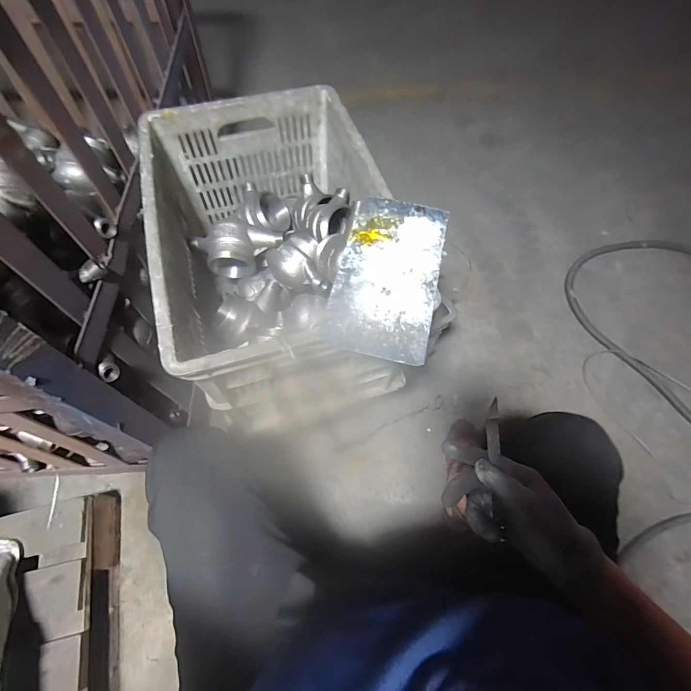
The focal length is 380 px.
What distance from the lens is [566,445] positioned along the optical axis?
1.592 feet

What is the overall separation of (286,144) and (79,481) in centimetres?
80.4

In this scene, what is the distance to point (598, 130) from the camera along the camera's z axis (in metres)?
1.26

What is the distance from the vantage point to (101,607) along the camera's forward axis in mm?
664

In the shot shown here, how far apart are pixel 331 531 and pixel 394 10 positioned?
71.01 inches

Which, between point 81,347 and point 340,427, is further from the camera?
point 340,427

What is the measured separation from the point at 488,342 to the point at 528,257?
1.041 feet

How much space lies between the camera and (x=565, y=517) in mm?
336

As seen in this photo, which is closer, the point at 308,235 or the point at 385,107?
the point at 308,235

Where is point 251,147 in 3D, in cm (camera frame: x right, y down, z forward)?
(-16.4, -34.7, 66.2)

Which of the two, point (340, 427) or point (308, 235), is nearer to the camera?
point (308, 235)

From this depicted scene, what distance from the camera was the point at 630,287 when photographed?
1019mm

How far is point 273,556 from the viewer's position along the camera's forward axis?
0.42 metres

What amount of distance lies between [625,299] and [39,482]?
1.47m

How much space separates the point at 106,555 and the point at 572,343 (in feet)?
3.73

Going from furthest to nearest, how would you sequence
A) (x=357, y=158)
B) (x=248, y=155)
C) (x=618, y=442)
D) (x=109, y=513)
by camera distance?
1. (x=618, y=442)
2. (x=109, y=513)
3. (x=248, y=155)
4. (x=357, y=158)

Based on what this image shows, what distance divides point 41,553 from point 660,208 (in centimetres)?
171.5

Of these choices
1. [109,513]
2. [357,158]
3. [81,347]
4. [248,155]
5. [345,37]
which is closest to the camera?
[81,347]

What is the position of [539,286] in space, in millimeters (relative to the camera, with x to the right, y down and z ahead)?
(534, -161, 1038)

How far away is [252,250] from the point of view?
2.034ft

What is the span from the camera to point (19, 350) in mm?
360

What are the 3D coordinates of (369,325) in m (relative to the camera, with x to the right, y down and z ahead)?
(0.026, -0.022, 0.415)

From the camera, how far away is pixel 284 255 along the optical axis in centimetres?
58.0
